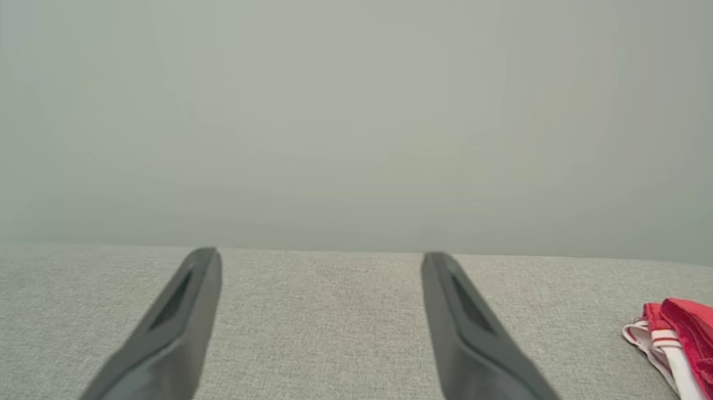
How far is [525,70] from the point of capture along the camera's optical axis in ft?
1.947

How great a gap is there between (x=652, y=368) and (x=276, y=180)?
19.22 inches

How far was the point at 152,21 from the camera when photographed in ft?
2.071

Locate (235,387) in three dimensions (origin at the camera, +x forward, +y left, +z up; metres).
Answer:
(0.304, 0.076, -0.118)

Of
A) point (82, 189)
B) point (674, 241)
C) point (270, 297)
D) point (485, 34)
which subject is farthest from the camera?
point (82, 189)

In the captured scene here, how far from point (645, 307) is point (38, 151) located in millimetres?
809

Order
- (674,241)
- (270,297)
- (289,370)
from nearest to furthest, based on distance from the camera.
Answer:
(289,370), (270,297), (674,241)

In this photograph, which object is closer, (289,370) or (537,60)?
(289,370)

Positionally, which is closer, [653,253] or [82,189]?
[653,253]

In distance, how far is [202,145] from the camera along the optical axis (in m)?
0.692

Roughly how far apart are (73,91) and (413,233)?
52.6 cm

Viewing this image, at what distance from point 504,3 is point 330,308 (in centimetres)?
39.0

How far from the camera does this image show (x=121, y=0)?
627mm

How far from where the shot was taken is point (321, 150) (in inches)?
26.28

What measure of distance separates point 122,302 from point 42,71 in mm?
476

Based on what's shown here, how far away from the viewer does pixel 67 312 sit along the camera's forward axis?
376mm

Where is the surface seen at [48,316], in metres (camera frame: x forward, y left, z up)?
(0.370, 0.245, -0.093)

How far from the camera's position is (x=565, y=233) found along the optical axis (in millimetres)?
662

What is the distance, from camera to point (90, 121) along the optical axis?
0.704m

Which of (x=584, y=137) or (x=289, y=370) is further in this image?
(x=584, y=137)

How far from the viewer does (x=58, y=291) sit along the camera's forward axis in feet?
1.339

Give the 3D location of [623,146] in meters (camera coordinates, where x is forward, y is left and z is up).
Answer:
(0.611, -0.304, 0.060)

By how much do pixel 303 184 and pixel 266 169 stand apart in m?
0.056
